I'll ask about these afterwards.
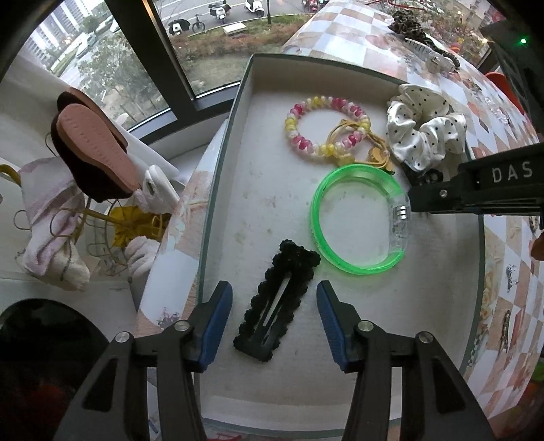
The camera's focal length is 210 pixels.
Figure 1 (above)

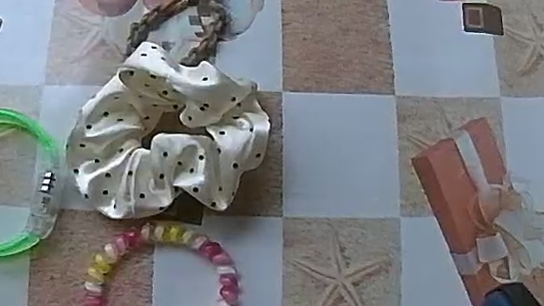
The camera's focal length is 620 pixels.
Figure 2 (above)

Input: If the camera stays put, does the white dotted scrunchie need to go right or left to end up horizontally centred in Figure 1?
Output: left
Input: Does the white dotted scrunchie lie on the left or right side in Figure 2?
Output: left
